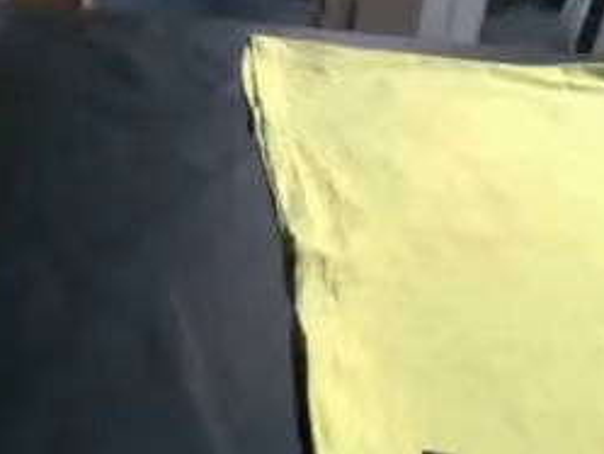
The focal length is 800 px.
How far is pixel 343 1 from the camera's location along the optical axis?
5.905ft

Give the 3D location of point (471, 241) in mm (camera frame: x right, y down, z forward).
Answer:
(90, 9, 434)

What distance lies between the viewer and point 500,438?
0.32m

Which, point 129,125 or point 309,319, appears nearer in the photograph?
point 309,319

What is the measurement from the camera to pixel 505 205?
18.63 inches

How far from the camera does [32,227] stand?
15.71 inches

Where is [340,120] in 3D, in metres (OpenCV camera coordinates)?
(0.025, -0.071, 0.547)

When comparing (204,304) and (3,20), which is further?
(3,20)

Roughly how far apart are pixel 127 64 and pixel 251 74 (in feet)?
0.30

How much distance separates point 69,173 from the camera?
0.45m

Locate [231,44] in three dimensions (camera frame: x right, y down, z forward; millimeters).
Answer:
(-57, -144, 647)

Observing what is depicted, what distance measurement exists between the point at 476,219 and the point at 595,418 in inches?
5.98

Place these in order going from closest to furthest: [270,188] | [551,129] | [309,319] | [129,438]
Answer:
[129,438]
[309,319]
[270,188]
[551,129]

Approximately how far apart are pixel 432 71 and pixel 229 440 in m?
0.42

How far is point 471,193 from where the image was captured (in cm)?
48.1

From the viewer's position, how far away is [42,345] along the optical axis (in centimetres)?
32.6

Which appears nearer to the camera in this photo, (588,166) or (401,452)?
(401,452)

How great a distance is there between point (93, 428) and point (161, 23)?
1.463 feet

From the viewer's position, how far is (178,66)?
599mm

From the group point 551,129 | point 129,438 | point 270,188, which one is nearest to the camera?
point 129,438

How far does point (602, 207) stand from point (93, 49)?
378 millimetres

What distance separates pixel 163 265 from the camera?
1.264ft

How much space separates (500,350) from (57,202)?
0.24 metres
